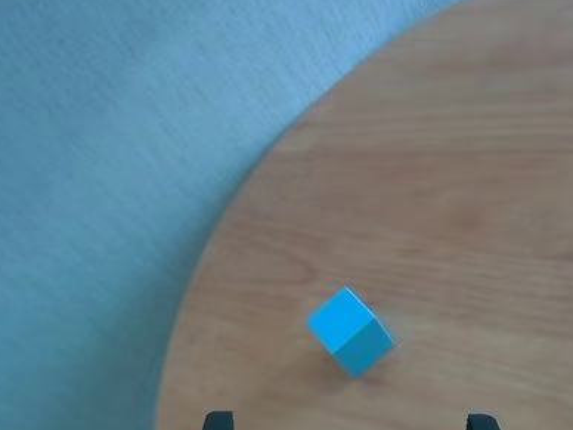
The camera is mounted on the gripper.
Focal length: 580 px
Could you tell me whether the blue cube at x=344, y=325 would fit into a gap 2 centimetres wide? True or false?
False
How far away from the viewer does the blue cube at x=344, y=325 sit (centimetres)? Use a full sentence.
The range from the camera to the blue cube at x=344, y=325 is 30.2 centimetres.
